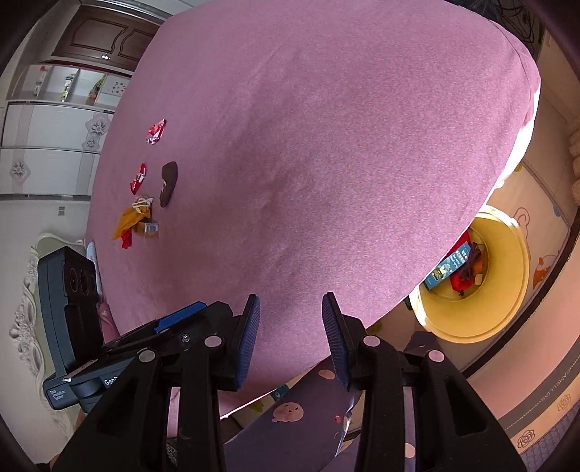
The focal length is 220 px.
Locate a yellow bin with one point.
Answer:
(508, 309)

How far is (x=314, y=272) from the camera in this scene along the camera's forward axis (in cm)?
22.4

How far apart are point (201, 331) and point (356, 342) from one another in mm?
93

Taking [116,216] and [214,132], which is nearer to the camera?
[214,132]

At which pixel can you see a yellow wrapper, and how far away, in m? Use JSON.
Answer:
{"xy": [128, 220], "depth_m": 0.436}

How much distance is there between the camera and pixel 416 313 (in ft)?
1.214

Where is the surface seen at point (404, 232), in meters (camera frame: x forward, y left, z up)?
(0.181, -0.104, 0.010)

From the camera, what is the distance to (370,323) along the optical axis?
0.219m

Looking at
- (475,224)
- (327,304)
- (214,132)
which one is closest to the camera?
(327,304)

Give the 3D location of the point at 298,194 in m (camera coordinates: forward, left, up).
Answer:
(0.230, -0.011, 0.051)

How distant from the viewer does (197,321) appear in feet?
0.413

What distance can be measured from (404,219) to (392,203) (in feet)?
0.061

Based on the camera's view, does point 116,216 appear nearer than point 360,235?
No

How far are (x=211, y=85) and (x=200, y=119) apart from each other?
0.074m

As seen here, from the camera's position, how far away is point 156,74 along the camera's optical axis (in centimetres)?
54.5

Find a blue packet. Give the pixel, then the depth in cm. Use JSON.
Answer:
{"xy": [450, 265], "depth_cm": 49.1}

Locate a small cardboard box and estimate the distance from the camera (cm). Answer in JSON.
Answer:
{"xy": [149, 229], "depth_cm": 42.8}

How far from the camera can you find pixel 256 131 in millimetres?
265

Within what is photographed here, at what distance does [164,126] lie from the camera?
44.0 centimetres

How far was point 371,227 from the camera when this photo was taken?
19.1cm

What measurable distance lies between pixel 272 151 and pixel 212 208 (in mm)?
133

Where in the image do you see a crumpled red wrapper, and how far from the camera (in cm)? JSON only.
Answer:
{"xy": [157, 131], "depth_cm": 43.9}
